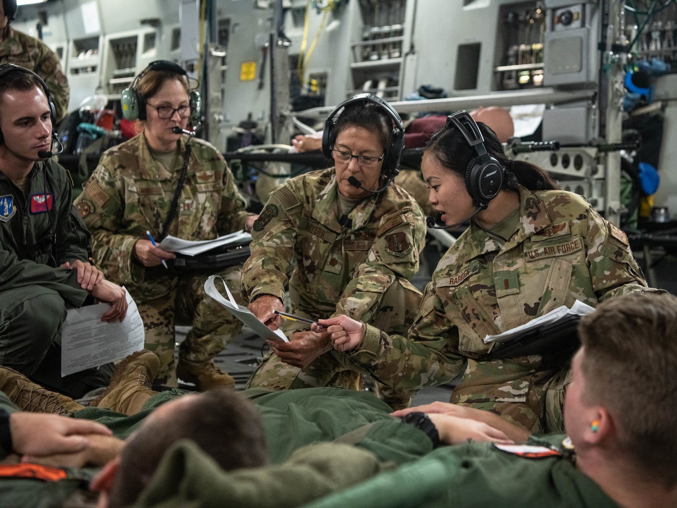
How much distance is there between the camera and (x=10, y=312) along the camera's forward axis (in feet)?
7.18

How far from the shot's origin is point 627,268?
183 cm

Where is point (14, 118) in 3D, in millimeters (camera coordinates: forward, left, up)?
(2292, 1069, 447)

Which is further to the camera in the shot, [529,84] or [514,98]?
[529,84]

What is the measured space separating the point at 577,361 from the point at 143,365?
150cm

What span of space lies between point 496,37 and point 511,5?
0.83ft

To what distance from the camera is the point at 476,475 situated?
1.14 m

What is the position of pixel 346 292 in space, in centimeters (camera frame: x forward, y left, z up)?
(233, -3, -13)

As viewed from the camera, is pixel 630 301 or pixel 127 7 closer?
pixel 630 301

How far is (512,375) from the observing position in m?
1.92

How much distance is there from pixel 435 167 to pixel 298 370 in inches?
33.9

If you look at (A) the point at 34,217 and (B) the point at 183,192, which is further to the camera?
(B) the point at 183,192

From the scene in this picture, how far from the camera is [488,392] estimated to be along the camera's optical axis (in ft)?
6.33

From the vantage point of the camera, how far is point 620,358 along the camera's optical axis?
1096 millimetres

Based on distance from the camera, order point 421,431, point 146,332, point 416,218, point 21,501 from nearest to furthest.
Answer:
1. point 21,501
2. point 421,431
3. point 416,218
4. point 146,332

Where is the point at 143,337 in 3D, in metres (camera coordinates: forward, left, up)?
(2.62, 0.73, -0.31)

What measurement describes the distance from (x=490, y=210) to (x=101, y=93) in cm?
706

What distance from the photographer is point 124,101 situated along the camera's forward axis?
3145mm

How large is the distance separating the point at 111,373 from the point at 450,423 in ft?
5.37

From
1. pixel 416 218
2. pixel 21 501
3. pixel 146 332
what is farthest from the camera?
pixel 146 332

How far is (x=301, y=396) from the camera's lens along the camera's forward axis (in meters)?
1.63

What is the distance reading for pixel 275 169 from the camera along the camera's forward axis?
5.01 metres

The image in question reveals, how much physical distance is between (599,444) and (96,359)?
1.81m
